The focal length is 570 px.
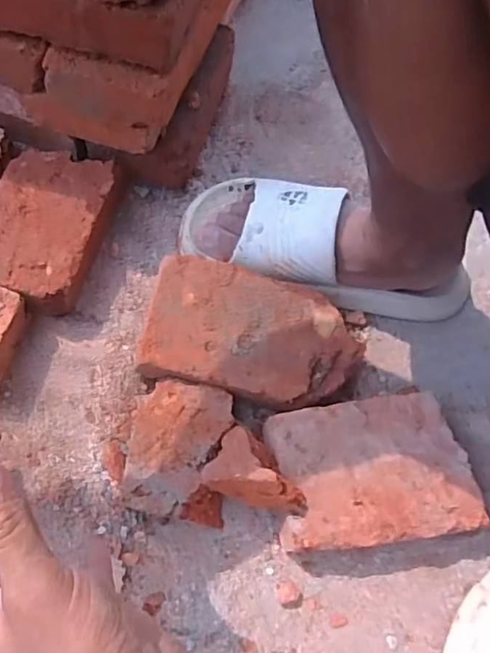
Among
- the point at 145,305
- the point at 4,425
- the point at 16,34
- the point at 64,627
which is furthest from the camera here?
the point at 145,305

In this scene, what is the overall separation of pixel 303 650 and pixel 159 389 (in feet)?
0.76

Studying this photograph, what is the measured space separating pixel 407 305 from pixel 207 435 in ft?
0.78

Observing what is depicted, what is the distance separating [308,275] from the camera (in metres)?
0.52

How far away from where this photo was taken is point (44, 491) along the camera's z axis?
18.19 inches

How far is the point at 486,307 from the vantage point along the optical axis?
59.1cm

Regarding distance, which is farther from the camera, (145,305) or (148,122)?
(145,305)

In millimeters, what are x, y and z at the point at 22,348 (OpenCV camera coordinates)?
(-207, 20, 493)

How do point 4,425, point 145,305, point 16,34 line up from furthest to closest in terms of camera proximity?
point 145,305 > point 4,425 > point 16,34

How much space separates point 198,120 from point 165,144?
0.05 metres

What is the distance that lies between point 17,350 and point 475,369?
16.91 inches

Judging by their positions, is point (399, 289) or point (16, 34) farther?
point (399, 289)

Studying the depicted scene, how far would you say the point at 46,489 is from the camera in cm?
46.2

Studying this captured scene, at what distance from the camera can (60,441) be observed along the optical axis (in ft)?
1.57

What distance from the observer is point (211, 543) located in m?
0.48

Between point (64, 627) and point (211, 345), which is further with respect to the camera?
point (211, 345)

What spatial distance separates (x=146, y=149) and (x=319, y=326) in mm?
222

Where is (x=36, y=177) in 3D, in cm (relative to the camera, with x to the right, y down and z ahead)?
(-19.8, -14.1, 49.9)

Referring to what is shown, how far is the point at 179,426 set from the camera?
17.78 inches

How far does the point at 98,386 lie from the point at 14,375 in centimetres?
7.7

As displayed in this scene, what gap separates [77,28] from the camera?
0.40m

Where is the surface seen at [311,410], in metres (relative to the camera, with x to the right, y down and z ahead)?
(0.048, 0.066, 0.476)

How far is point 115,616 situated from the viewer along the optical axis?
8.61 inches
